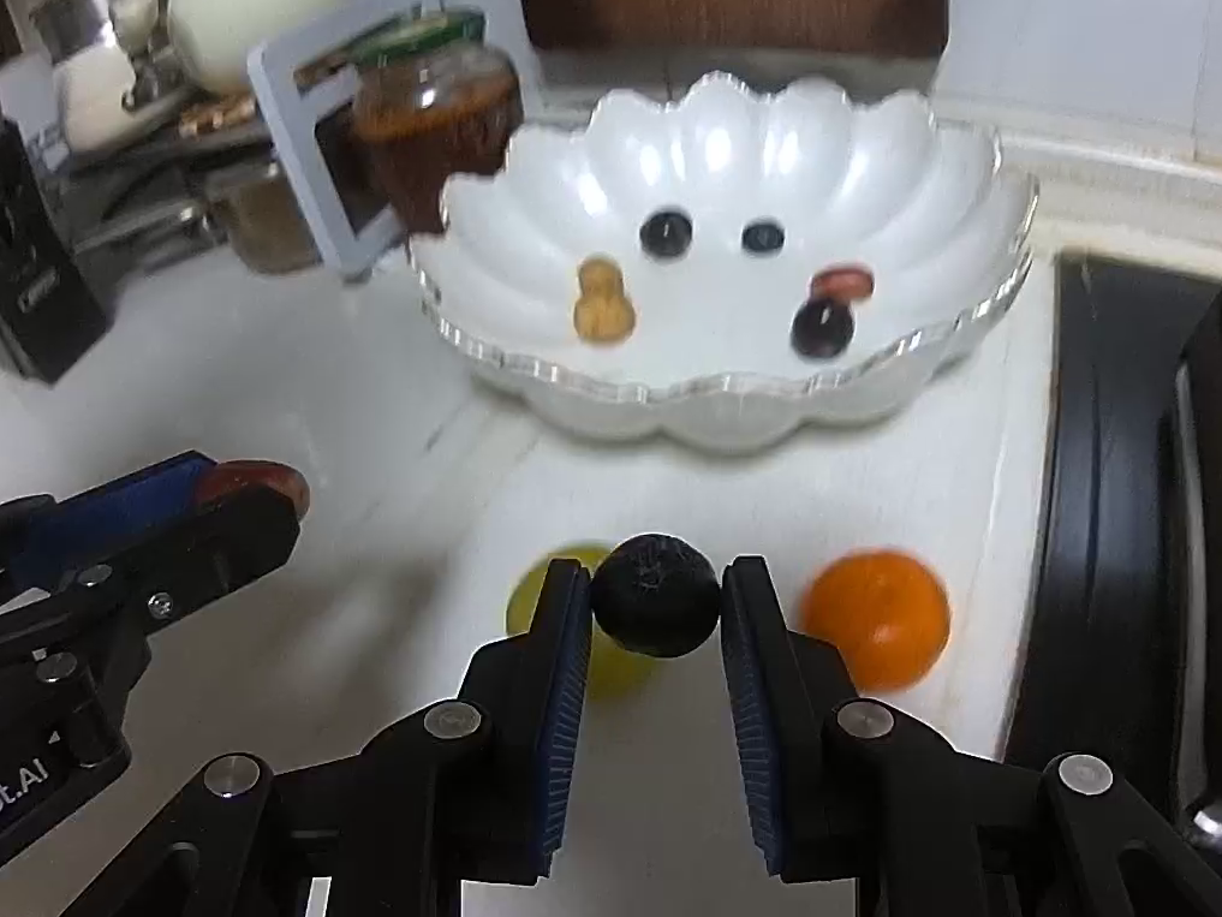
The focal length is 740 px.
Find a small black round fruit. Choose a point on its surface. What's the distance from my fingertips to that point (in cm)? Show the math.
Where the fingertips would meet: at (660, 583), depth ≈ 12.9 cm
Small black round fruit: at (653, 594), depth ≈ 11.8 cm
Ahead = object depth − fingertip depth = 11.8 − 12.9 = -1.1 cm
Right of the fingertips ≈ -0.1 cm
Down from the fingertips ≈ -0.1 cm
Distance = √(ahead² + right² + down²) = √((-1.1)² + (-0.1)² + (-0.1)²) = 1.1 cm
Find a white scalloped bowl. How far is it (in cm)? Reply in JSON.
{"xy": [739, 394], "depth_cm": 21.6}
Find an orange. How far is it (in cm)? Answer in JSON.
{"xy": [880, 615], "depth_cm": 19.1}
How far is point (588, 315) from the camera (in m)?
0.336
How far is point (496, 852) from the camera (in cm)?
6.5
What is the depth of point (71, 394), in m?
0.433
